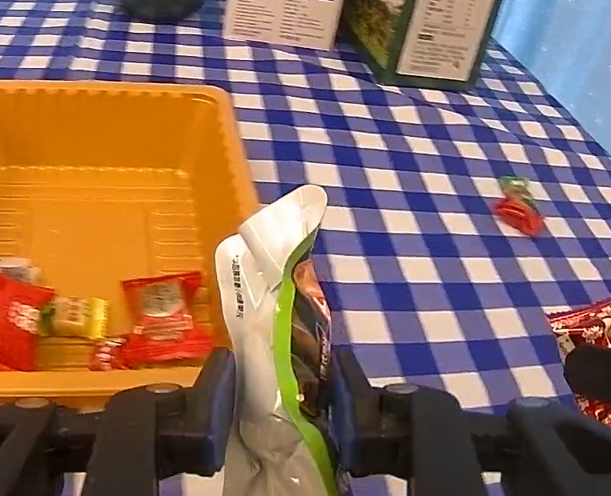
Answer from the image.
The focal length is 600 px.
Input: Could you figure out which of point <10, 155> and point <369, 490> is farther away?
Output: Point <10, 155>
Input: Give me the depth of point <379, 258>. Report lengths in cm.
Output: 45.4 cm
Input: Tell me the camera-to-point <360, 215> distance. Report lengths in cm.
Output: 48.6 cm
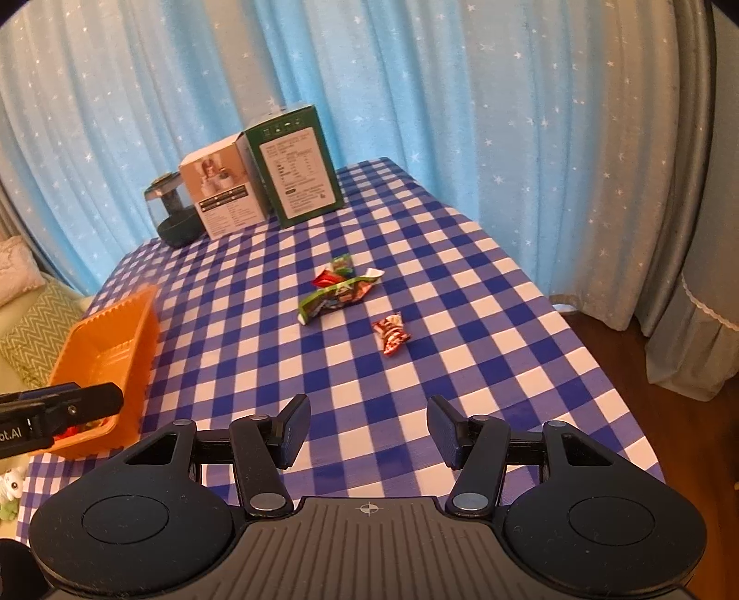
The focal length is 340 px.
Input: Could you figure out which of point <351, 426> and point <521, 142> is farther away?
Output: Point <521, 142>
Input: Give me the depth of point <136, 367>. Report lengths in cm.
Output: 36.6 cm
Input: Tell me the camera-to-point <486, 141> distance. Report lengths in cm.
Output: 78.7 cm
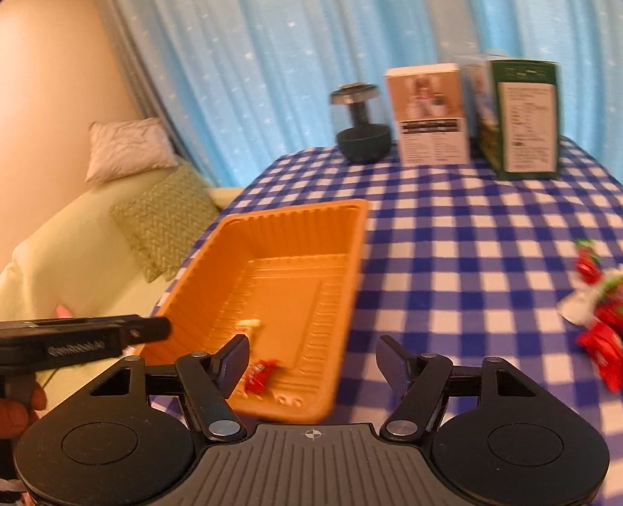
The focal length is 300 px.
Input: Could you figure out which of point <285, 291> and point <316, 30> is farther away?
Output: Point <316, 30>
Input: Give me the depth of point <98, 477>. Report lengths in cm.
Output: 3.2 cm
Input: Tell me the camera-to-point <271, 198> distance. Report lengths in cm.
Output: 60.2 cm
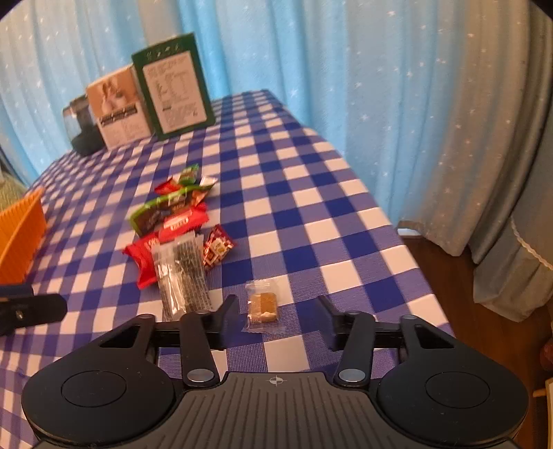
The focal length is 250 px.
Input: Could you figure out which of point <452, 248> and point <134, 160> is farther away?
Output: Point <452, 248>
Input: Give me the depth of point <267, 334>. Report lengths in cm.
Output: 18.1 cm
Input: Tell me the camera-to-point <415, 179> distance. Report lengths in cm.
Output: 91.5 cm
